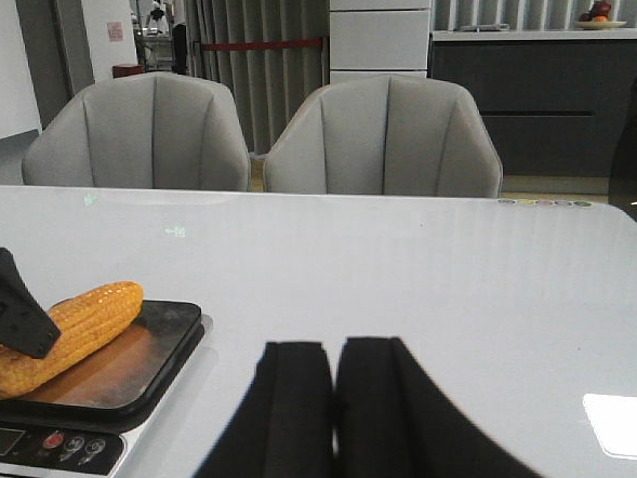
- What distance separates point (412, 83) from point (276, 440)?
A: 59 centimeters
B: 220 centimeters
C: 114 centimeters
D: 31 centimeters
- C
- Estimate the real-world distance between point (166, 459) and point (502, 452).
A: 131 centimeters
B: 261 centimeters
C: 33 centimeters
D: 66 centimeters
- C
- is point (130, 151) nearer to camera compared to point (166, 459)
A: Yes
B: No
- B
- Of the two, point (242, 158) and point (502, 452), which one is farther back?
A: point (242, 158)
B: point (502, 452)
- A
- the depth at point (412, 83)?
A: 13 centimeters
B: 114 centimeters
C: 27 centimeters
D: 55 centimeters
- B
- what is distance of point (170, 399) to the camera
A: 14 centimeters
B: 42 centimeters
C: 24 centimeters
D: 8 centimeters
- B
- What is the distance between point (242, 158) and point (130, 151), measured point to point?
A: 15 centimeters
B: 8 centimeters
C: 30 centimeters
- C
